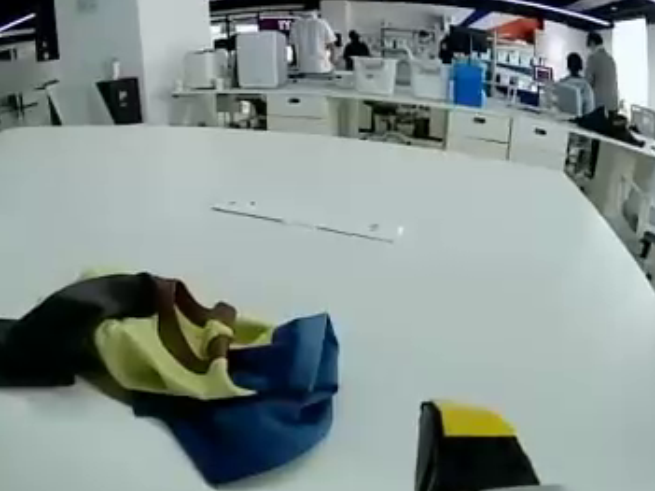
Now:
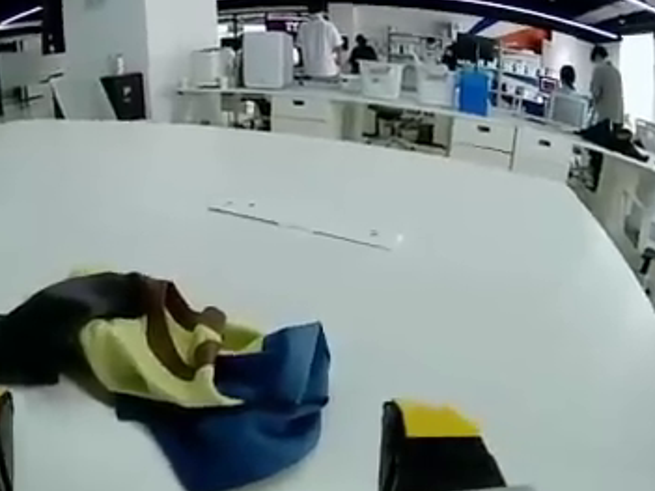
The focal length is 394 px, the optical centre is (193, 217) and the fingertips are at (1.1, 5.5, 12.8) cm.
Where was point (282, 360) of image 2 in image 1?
[293, 350]
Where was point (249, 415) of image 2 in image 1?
[263, 404]
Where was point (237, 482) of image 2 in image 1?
[255, 469]
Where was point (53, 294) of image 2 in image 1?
[65, 296]
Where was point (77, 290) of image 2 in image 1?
[89, 292]
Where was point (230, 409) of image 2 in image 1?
[245, 400]
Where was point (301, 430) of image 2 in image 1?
[314, 417]
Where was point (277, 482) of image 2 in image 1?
[292, 468]
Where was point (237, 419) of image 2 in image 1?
[252, 408]
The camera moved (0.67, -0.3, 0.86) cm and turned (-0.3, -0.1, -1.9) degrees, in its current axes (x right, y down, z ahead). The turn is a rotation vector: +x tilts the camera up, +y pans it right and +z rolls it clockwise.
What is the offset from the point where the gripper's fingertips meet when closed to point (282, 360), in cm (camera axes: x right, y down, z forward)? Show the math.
Match in image 1: (293, 350)
Lens distortion: small
Corrected for the turn = (293, 350) rotated by (0.3, 0.1, 1.9) degrees = (289, 351)
Disparity in y = 351 - 360 = -9 px, too small to triangulate
Estimated depth ≈ 24.8 cm
Right of the camera ≈ 6.0 cm
Down from the camera ≈ 9.6 cm
Offset = (right, down, depth) - fingertips = (6.0, 9.6, 24.8) - (1.1, 5.5, 12.8) = (4.9, 4.1, 12.0) cm
Between the fingers? no
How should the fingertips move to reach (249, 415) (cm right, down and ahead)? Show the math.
Match in image 1: (263, 404)
Lens distortion: too large to triangulate
Estimated depth ≈ 22.5 cm
Right of the camera ≈ 3.5 cm
Down from the camera ≈ 12.5 cm
Offset = (right, down, depth) - fingertips = (3.5, 12.5, 22.5) - (1.1, 5.5, 12.8) = (2.4, 7.0, 9.7) cm
Between the fingers? no
